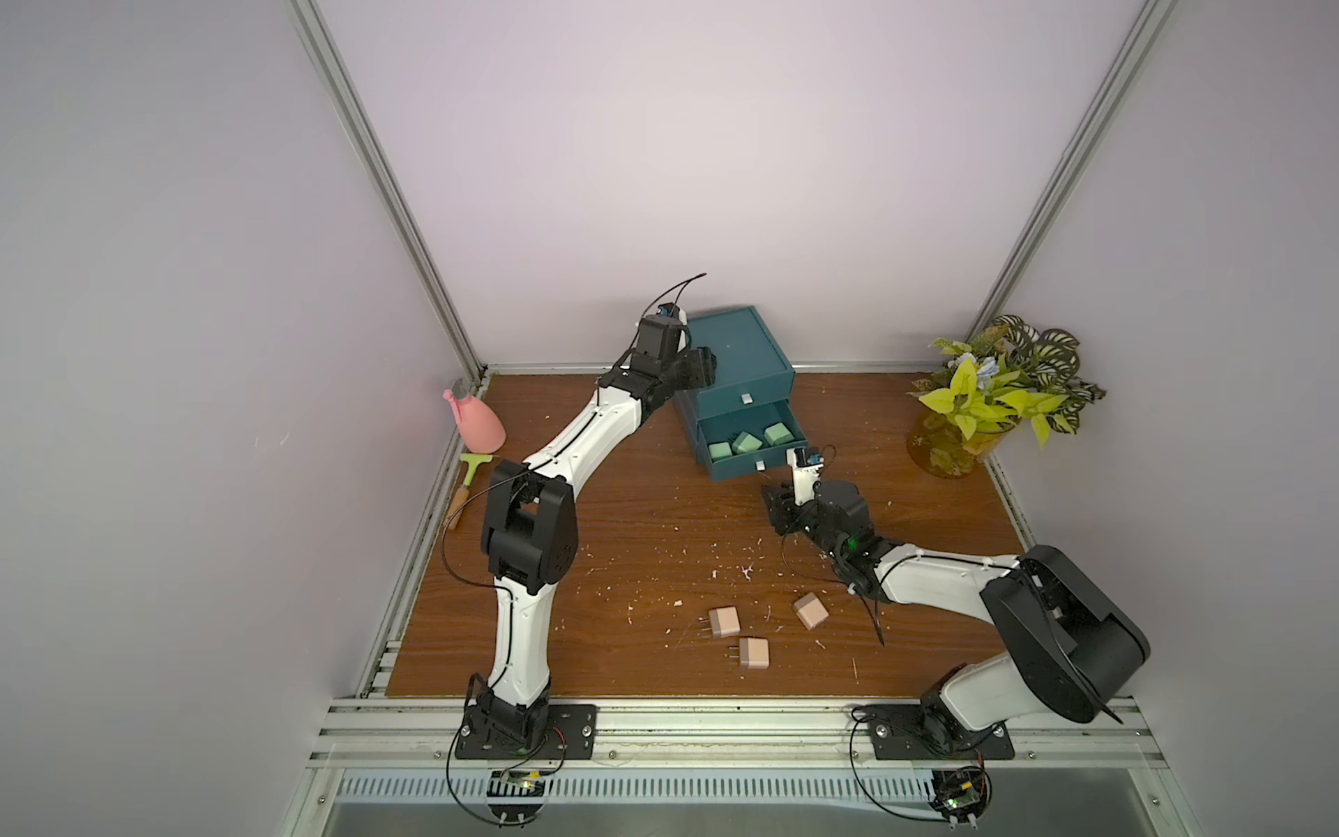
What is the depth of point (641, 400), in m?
0.680
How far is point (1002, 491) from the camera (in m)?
1.066
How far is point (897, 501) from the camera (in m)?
0.997
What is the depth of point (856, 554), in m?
0.712
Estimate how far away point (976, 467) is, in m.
1.039
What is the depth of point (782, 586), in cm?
89.3
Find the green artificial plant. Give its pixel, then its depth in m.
(1012, 371), 0.871 m
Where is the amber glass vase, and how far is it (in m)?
(962, 430), 0.802 m
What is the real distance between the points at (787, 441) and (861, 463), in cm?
20.3
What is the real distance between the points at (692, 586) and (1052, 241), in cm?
93.1
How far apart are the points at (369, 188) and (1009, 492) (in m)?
1.378
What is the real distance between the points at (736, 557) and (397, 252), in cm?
87.3
